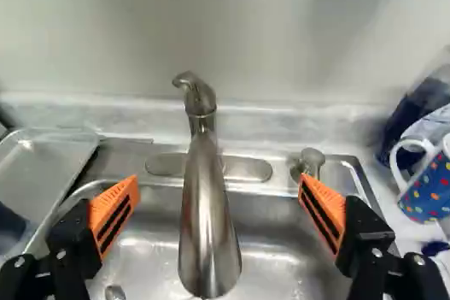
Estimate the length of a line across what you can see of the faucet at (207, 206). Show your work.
True span ≈ 23.1 cm
Opposite edges: (204, 81), (210, 299)
Span in pixels = sqrt((210 - 204)^2 + (299 - 81)^2) = 218 px
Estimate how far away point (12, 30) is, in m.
0.358
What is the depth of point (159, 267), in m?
0.479
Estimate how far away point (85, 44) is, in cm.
36.8
